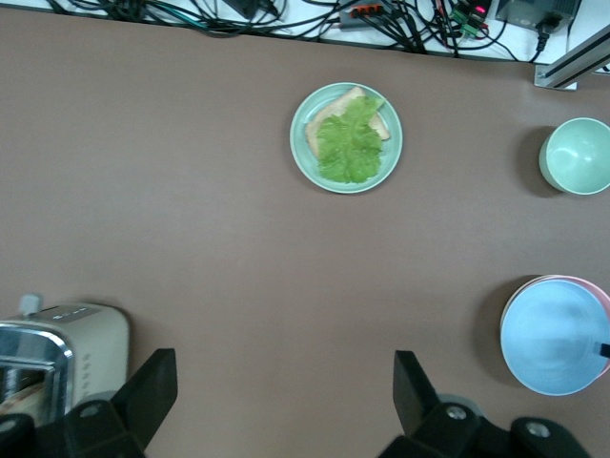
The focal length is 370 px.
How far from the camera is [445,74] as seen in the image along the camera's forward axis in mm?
687

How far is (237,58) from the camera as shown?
2.216 feet

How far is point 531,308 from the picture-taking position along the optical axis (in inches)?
26.46

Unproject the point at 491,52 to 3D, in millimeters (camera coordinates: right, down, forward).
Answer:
(345, -339, 689)

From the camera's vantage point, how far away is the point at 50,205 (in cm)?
66.0

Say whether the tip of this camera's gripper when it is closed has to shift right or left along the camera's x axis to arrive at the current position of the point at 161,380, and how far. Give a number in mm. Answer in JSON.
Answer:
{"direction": "left", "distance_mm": 44}

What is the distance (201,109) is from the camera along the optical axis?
0.672 m

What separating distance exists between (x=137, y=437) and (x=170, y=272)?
22.77 inches

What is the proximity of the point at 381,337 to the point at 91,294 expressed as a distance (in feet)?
1.741

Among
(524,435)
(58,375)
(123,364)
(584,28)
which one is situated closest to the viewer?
(524,435)

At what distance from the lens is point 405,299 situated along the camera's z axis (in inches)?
26.59

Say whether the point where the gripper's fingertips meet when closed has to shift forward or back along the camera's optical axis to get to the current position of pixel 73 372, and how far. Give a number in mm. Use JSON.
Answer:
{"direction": "forward", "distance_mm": 319}

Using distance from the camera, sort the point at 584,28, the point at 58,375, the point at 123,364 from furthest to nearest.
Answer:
the point at 584,28 → the point at 123,364 → the point at 58,375

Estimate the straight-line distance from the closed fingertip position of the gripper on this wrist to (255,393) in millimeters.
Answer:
555

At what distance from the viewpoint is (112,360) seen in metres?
0.592

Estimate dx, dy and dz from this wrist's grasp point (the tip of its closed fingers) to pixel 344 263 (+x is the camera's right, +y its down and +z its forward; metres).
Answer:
(0.077, -0.007, 0.509)

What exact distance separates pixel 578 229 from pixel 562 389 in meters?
0.293

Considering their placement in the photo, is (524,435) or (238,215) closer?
(524,435)

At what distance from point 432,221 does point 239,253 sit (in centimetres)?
35.7

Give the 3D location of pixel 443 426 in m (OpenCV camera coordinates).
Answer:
(0.036, 0.052, 0.098)

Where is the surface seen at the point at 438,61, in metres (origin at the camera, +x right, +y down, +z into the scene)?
(0.245, -0.321, 0.687)

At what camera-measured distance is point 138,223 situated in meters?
0.664

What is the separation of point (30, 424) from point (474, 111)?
2.480 ft

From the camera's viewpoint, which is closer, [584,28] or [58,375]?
[58,375]

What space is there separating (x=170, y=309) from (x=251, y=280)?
6.10 inches

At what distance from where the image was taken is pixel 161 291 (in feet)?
2.176

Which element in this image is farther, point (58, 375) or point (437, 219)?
point (437, 219)
